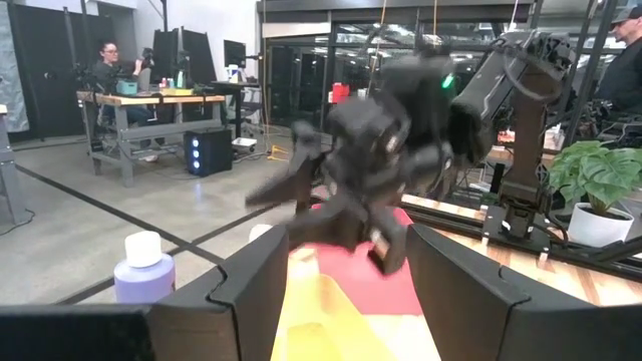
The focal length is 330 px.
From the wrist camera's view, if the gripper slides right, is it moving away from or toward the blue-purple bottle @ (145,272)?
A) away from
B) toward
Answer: A
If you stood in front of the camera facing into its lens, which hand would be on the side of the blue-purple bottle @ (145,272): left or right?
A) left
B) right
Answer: B
